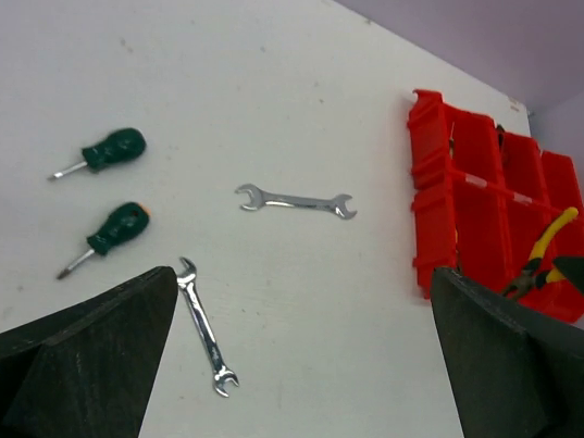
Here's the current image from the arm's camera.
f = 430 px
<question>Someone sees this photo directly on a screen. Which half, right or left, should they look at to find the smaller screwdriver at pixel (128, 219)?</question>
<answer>Left</answer>
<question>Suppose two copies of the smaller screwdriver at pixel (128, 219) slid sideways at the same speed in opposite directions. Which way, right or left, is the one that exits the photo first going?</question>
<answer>Left</answer>
